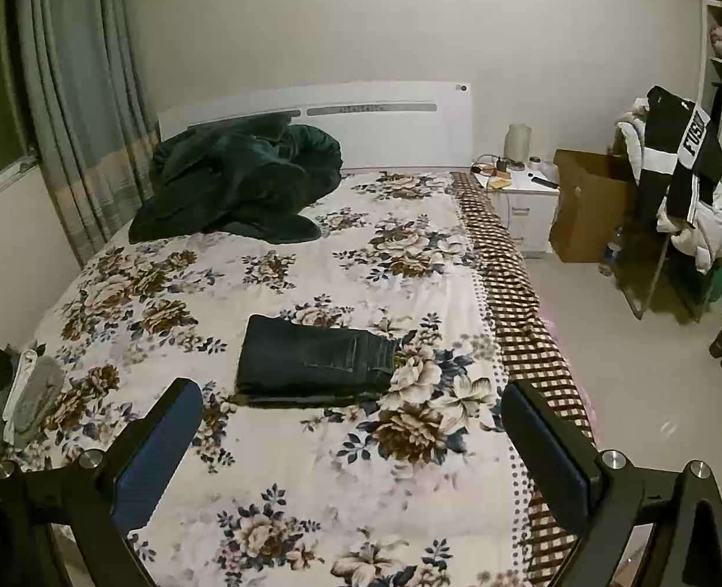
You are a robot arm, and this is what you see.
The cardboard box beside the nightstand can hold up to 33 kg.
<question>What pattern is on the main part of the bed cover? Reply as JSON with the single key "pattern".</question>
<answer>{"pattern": "floral"}</answer>
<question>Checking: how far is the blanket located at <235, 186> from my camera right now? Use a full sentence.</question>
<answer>Measured from the camera, the blanket located at <235, 186> is 1.27 m away.</answer>
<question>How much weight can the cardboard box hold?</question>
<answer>The cardboard box can hold up to 33 kg.</answer>
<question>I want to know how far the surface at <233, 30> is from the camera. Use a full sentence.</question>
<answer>The image puts the surface at <233, 30> at a depth of 1.48 m.</answer>
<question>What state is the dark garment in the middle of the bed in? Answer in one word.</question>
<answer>Folded</answer>
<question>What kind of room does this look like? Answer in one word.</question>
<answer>Bedroom</answer>
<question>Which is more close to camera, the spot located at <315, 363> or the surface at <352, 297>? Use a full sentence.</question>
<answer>Comparing how far the spot located at <315, 363> and the surface at <352, 297> are from the camera, the nearer is the spot located at <315, 363>.</answer>
